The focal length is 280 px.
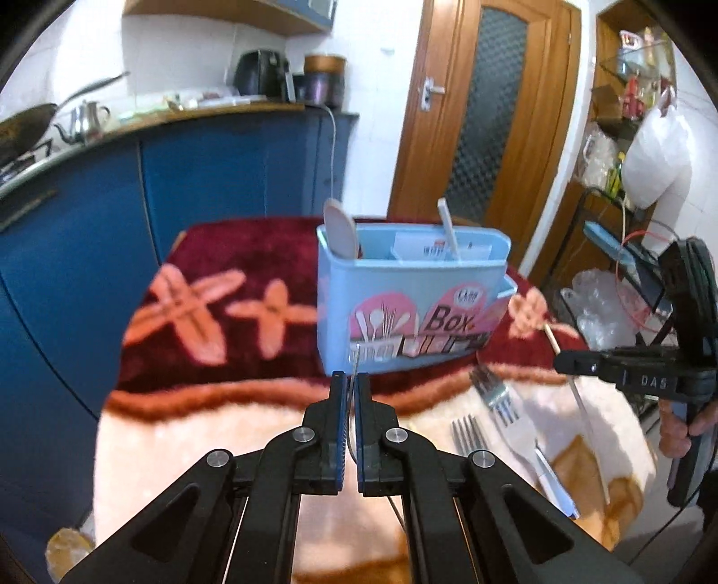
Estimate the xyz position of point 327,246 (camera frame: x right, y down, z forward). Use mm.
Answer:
(-17, -40, 180)

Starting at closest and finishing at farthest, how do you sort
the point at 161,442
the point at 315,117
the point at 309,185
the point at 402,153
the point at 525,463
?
the point at 161,442 < the point at 525,463 < the point at 315,117 < the point at 309,185 < the point at 402,153

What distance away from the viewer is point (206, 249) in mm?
353

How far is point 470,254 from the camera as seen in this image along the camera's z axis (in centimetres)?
26.8

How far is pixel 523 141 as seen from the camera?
3.378 feet

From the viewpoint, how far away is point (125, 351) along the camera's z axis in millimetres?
203

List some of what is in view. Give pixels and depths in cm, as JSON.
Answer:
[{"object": "table", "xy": [201, 431], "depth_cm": 16.9}, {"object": "white stick", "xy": [448, 228], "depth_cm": 23.5}, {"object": "spoon", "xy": [340, 228], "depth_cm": 15.7}]

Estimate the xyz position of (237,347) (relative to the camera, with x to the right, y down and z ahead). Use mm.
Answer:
(-108, 37, 240)

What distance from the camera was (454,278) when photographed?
192mm

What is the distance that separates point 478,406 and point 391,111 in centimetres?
151.5

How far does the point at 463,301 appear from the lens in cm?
21.3

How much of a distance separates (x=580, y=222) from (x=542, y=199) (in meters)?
0.899

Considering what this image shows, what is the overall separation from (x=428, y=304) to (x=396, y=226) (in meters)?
0.075

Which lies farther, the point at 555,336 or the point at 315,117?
the point at 315,117

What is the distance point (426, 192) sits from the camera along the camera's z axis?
1354 mm

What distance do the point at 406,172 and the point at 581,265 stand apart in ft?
3.217

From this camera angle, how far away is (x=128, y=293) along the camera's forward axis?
0.493 m
